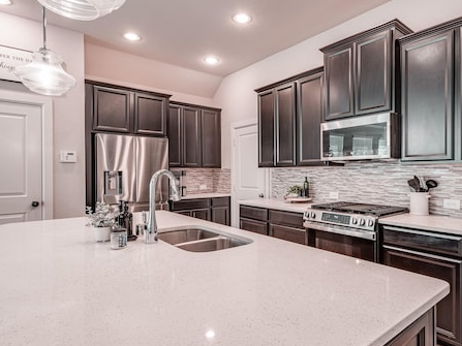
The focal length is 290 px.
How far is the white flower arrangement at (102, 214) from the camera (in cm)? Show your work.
Edge pixels: (86, 214), (118, 214)
True size ≈ 18.5 cm
Size in pixels = 118 - 86 = 32 px
Distance = focal length * true size / size in pixels = 290 * 18.5 / 32 = 167.7 cm
